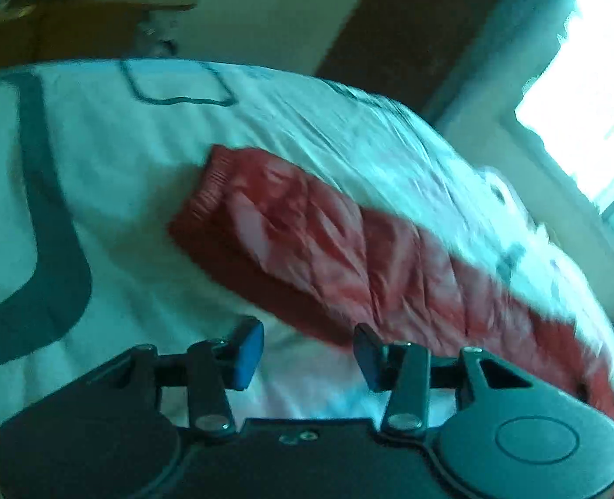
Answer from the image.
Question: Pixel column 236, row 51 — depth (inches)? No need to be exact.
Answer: 63 inches

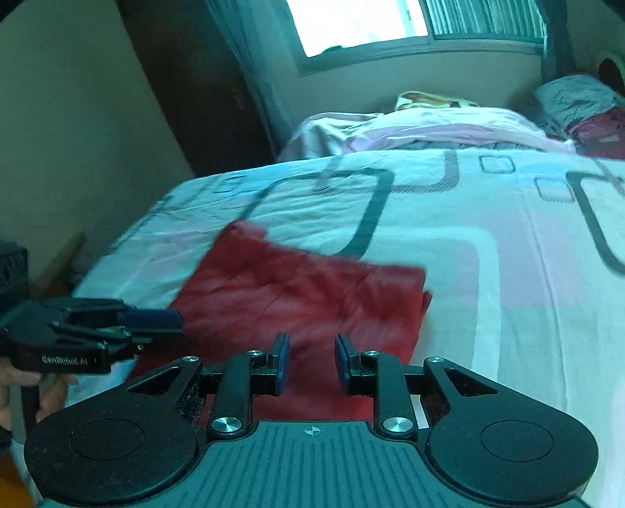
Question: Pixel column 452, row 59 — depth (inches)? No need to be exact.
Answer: 44 inches

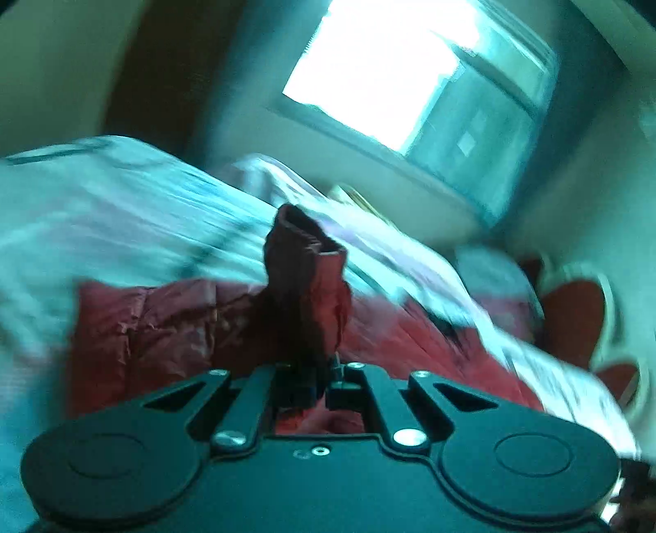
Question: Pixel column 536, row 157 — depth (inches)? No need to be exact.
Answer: 57 inches

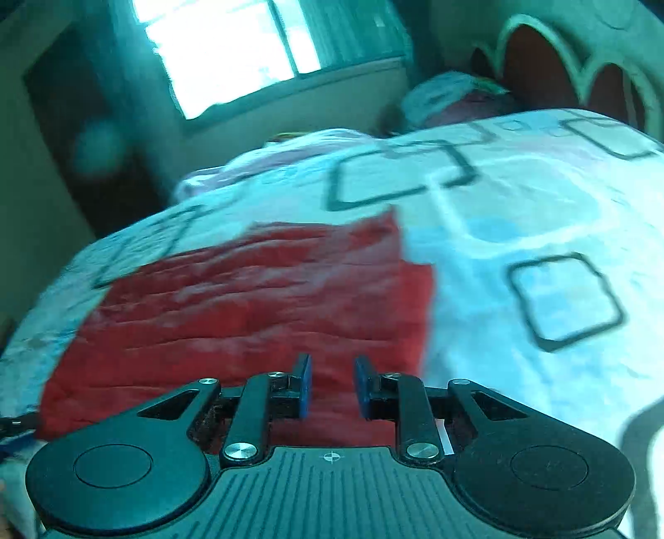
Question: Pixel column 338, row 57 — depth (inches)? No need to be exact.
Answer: 59 inches

